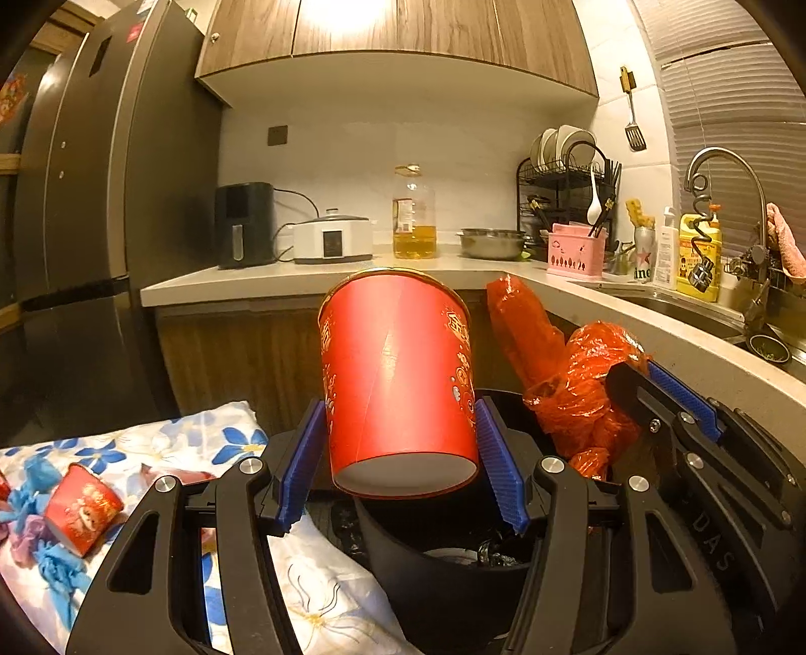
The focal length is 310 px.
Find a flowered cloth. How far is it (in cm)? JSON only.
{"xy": [317, 587], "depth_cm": 17.9}
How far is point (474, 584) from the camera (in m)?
0.136
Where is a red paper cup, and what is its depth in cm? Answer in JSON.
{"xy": [393, 328], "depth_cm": 11.3}
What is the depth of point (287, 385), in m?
0.784
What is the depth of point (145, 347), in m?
0.657
